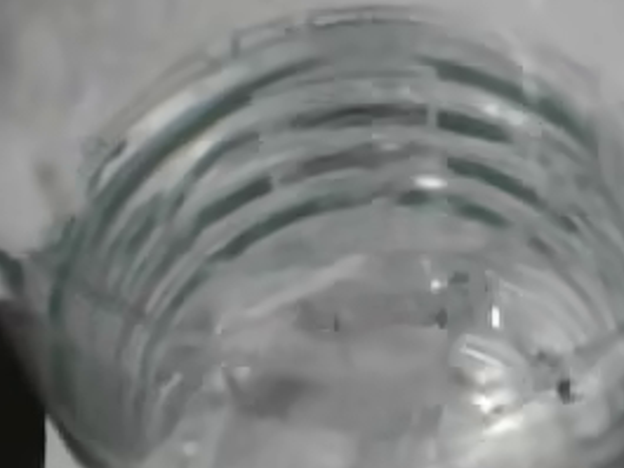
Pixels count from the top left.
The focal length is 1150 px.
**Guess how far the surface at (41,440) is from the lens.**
4.8 in.

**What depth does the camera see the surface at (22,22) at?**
9.9 in.

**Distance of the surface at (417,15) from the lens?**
9.5 in.

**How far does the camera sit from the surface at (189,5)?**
9.9 in.

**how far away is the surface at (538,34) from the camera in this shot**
9.3 in.

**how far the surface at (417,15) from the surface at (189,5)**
2.0 in.

